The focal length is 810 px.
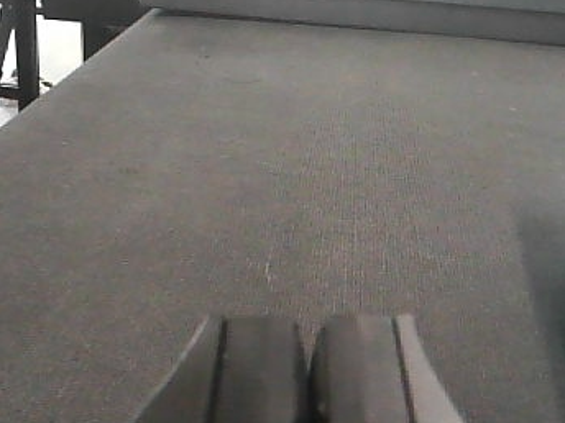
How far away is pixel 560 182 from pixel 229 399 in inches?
20.56

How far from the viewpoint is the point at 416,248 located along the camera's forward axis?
476 mm

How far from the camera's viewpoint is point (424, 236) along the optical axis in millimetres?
489

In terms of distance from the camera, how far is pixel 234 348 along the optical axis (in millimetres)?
100

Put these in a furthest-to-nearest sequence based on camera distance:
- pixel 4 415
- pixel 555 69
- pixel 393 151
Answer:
pixel 555 69 → pixel 393 151 → pixel 4 415

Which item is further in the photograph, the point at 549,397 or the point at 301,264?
the point at 301,264

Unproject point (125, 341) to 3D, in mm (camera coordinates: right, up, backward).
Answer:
(-72, -60, -383)

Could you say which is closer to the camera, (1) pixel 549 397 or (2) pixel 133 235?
(1) pixel 549 397

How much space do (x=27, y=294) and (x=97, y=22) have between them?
0.973 meters

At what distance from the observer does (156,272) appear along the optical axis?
0.440 m

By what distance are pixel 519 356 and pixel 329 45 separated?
55.1 centimetres

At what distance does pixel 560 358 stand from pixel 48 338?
0.780 ft

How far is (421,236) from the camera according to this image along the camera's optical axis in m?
0.489

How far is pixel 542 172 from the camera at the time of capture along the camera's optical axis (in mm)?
586

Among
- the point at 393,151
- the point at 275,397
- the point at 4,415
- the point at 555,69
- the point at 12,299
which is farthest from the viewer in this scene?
the point at 555,69

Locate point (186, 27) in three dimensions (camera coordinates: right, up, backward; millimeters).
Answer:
(-112, 214, -927)

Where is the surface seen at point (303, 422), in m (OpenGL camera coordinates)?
(0.002, -0.022, -0.089)

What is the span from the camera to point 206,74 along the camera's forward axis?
767 millimetres

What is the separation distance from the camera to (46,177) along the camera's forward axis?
0.544m

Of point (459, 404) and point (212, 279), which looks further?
point (212, 279)

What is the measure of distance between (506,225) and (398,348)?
0.426 m

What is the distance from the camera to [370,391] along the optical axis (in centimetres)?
9.2

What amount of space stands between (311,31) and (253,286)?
0.549m
